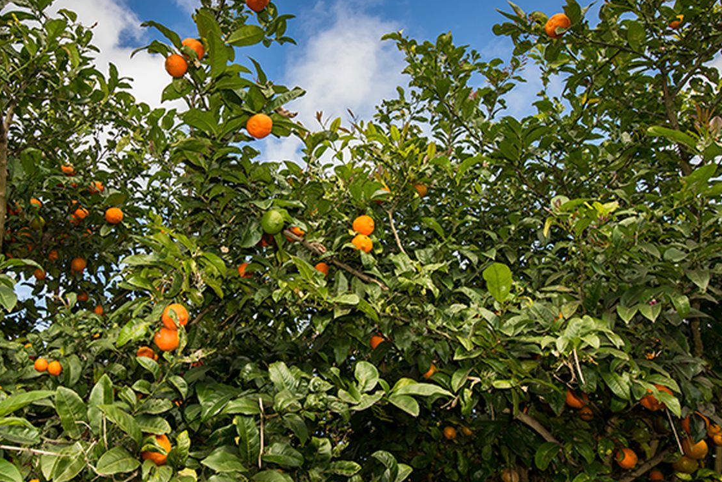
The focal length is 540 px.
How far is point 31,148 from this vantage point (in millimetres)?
1910

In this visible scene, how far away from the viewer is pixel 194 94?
145cm

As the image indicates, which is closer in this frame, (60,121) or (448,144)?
(60,121)

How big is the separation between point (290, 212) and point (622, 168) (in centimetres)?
141

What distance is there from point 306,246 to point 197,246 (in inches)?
14.0

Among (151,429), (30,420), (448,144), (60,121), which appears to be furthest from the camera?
(448,144)

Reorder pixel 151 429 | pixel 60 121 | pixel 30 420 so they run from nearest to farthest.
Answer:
pixel 151 429 → pixel 30 420 → pixel 60 121

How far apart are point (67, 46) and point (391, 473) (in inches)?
61.3

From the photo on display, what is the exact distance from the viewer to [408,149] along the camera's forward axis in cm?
195

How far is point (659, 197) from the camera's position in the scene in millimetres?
2319

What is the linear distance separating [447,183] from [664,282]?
0.87m

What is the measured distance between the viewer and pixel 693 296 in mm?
1862

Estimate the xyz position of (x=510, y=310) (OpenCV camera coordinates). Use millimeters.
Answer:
(410, 196, 1663)

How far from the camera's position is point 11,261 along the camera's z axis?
4.41ft

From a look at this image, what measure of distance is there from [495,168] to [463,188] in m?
0.22

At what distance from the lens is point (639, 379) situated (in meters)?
1.68

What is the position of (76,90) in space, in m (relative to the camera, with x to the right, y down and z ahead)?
(-1.02, -0.54, 1.79)

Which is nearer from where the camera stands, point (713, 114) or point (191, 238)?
point (191, 238)

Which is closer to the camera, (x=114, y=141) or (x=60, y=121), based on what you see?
(x=60, y=121)

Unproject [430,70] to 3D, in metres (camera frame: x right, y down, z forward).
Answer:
(0.30, -0.79, 2.59)

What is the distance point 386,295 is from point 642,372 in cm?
73

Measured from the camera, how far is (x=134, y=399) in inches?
43.8

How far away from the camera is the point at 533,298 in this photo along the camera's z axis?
78.1 inches
